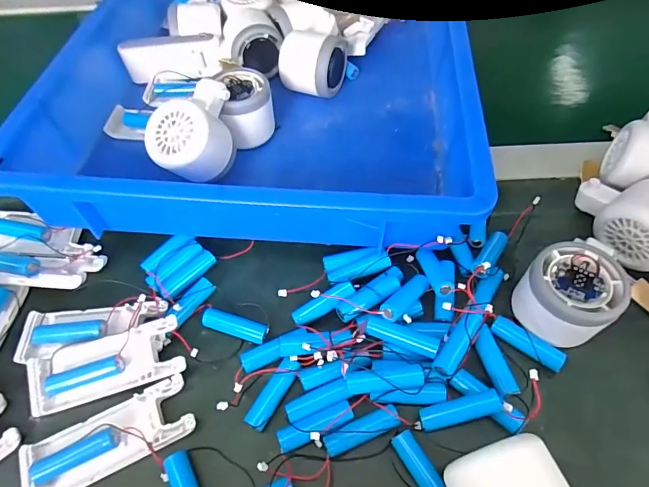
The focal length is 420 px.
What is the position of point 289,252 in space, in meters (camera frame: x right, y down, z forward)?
(-0.030, 0.007, 0.356)

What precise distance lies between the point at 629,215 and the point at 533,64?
2.240 feet

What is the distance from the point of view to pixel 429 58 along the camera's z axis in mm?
475

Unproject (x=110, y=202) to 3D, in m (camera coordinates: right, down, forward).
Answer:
(-0.164, -0.031, 0.324)

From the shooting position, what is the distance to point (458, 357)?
10.83 inches

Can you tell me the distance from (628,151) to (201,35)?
1.338ft

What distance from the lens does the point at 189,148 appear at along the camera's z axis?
0.330 metres

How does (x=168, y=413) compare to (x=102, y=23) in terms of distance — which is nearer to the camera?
(x=168, y=413)

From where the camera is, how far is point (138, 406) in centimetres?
28.9

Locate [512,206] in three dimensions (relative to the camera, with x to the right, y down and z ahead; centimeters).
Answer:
(16.6, -3.3, 37.2)

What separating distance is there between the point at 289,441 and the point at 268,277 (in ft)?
0.411

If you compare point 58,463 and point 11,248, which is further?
point 11,248

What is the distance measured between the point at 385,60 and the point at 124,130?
11.42 inches

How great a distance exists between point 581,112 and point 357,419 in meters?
0.887

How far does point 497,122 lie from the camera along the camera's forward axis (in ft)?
3.131

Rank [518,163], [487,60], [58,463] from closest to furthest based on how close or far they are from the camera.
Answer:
[58,463], [518,163], [487,60]

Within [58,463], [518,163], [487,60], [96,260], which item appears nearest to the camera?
[58,463]

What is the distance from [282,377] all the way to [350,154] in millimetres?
219

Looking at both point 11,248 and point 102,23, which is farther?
point 102,23

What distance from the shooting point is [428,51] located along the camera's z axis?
0.481 metres

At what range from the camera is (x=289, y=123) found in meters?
0.423

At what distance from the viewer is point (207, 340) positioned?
31.7 cm

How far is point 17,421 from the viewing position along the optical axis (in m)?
0.284
